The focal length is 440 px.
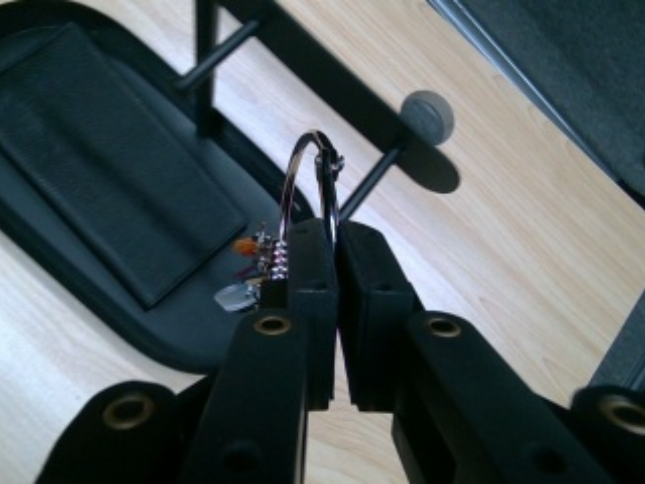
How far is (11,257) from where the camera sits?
282 mm

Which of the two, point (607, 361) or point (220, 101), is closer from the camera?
point (220, 101)

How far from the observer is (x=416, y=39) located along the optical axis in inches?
15.10

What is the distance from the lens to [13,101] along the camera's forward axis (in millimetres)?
276

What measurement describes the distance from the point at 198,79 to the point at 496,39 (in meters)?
1.266

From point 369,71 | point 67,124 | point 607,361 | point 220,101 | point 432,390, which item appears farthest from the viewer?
point 607,361

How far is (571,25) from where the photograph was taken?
1.261 meters

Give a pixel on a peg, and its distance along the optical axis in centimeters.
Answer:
[371,184], 15.6 centimeters

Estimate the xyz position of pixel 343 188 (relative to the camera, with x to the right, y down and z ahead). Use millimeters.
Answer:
(16, -42, 349)

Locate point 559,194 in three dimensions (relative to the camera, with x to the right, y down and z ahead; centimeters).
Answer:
(20.9, -4.2, 40.0)

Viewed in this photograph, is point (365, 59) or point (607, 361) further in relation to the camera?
point (607, 361)

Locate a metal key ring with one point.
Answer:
[321, 170]

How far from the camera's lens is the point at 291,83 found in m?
0.349

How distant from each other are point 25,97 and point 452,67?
33.5 cm

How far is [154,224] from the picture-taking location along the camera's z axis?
0.290 m

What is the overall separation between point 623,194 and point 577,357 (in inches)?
6.24

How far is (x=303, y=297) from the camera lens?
0.261 feet

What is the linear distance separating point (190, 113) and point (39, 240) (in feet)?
0.453

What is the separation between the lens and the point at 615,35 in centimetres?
129.8

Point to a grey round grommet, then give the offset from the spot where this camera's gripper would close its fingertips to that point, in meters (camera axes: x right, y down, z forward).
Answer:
(426, 115), offset (0.085, -0.115, 0.263)
